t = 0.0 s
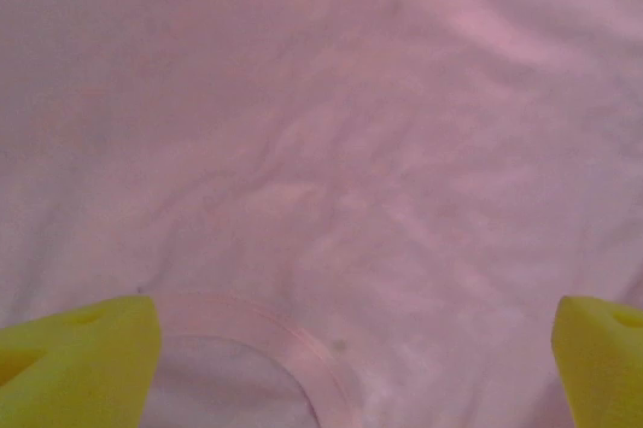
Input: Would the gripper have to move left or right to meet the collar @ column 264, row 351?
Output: left
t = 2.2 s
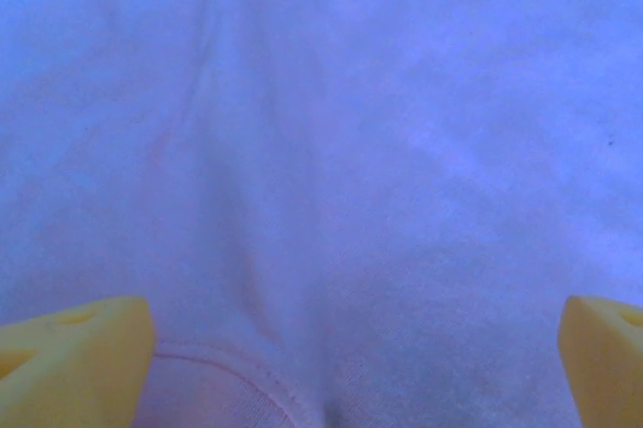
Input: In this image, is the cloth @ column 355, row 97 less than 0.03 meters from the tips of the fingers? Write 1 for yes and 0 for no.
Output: 0
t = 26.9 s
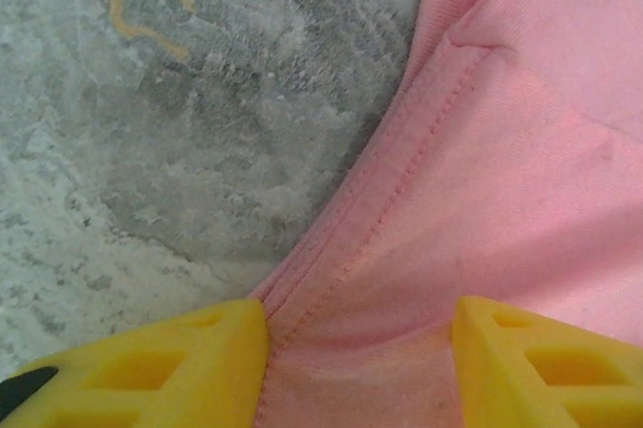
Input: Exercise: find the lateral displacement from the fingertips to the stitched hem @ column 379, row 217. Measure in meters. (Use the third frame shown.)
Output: right by 0.005 meters
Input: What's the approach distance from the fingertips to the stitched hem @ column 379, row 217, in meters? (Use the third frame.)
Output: roughly 0.014 meters
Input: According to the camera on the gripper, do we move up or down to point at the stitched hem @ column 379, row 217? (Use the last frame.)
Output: up
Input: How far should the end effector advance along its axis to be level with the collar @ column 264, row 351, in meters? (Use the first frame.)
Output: roughly 0.095 meters
